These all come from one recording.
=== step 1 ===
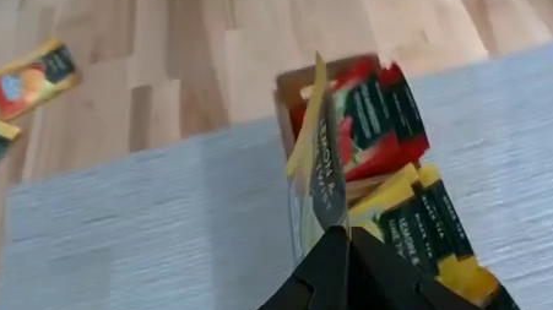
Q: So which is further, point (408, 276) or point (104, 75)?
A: point (104, 75)
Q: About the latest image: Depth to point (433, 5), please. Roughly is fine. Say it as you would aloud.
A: thirty-six centimetres
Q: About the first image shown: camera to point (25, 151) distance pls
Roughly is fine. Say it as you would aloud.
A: thirty-six centimetres
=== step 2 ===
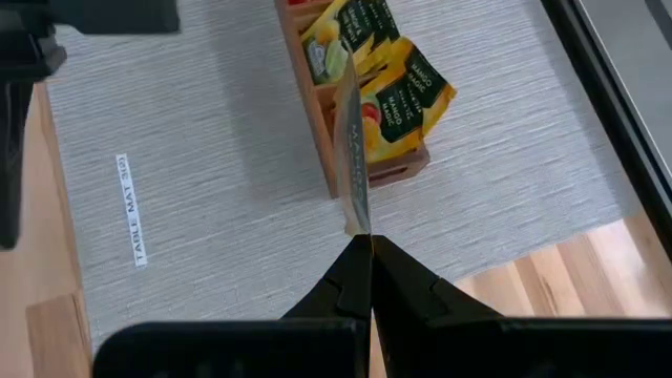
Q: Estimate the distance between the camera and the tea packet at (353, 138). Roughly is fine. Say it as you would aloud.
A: twelve centimetres
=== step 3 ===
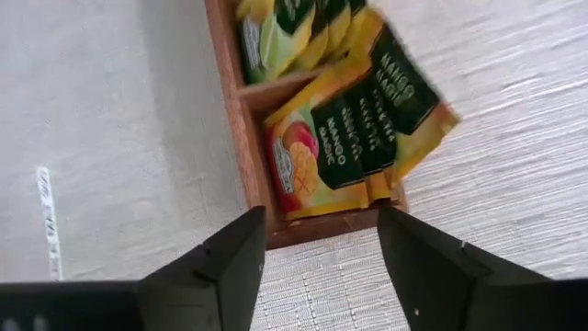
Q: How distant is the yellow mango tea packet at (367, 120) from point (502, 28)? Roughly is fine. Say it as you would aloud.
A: fourteen centimetres
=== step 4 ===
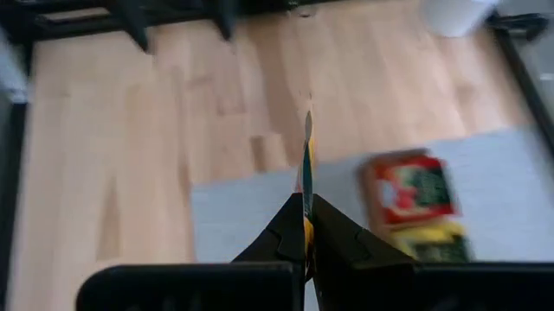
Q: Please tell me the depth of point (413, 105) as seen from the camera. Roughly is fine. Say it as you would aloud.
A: forty-one centimetres
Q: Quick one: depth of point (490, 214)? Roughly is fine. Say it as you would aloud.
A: thirty-six centimetres
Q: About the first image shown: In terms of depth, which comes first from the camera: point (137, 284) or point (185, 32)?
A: point (137, 284)
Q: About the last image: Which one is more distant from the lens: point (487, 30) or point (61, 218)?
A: point (487, 30)
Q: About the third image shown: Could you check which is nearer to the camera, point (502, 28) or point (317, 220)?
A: point (317, 220)
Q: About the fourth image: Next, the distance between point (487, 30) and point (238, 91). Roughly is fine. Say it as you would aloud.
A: forty-two centimetres
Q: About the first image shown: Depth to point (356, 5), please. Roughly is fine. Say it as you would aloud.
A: thirty-eight centimetres
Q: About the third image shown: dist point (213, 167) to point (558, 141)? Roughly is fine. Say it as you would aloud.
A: twenty-two centimetres
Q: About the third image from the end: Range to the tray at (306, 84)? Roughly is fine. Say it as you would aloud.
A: twenty-eight centimetres
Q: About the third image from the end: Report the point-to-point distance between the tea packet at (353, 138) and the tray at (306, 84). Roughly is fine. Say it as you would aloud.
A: eighteen centimetres
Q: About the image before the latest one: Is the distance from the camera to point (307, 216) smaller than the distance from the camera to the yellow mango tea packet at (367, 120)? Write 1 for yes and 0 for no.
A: 0
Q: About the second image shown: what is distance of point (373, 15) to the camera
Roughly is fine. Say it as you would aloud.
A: twenty-seven centimetres
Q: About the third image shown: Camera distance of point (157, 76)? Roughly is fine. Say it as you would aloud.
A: twenty-two centimetres
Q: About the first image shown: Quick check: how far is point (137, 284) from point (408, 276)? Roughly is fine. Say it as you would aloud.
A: twenty-five centimetres
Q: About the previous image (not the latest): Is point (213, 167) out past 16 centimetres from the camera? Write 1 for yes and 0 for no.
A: 1
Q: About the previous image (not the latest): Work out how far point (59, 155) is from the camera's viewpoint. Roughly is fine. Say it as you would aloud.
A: twenty-three centimetres
